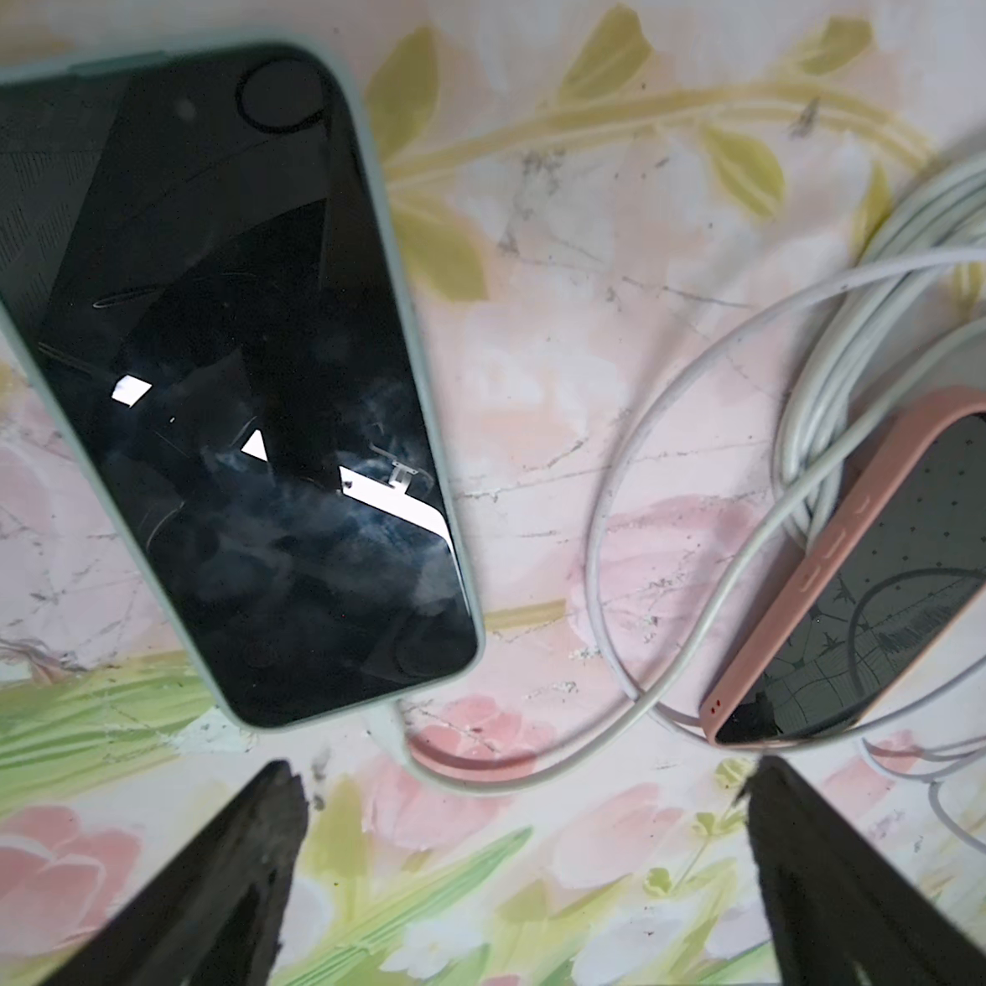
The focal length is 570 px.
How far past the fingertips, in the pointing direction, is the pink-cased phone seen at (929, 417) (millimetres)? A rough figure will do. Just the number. 74
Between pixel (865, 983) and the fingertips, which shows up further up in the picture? the fingertips
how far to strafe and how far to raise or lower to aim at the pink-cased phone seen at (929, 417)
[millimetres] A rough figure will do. right 105, up 33
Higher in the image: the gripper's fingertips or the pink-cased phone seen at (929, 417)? the pink-cased phone seen at (929, 417)
